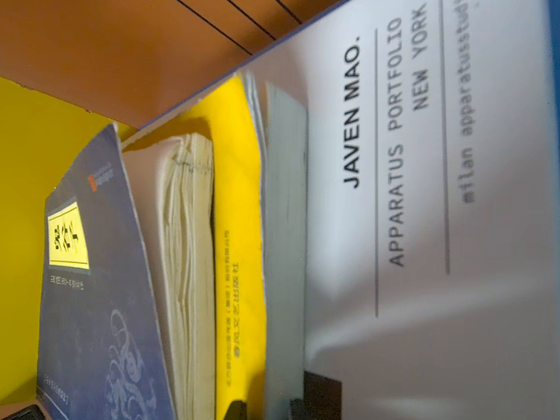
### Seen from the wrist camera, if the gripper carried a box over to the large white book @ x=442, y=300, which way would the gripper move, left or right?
Right.

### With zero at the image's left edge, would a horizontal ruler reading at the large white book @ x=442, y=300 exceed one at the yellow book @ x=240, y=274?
Yes.

